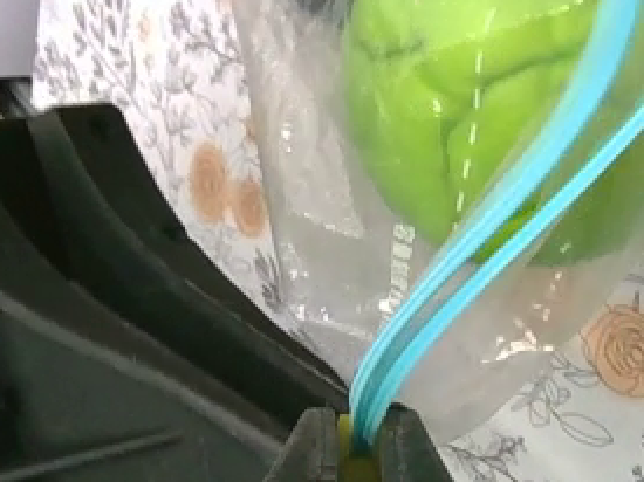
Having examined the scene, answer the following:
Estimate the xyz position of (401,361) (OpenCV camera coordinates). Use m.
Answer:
(0.012, 0.017, 0.131)

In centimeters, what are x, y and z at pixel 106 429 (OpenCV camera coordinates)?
(-4.2, 3.7, 18.2)

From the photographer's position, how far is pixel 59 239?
8.36 inches

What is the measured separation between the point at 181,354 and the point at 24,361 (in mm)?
32

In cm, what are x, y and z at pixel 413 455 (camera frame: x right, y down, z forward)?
(1.2, 2.8, 11.8)

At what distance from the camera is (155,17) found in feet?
1.645

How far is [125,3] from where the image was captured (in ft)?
1.740

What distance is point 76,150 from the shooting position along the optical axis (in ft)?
0.707

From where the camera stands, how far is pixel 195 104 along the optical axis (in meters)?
0.471

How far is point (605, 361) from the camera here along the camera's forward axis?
271 mm

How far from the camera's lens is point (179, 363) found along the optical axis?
0.575 feet

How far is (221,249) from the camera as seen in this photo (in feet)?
1.498

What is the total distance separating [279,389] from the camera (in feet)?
0.578
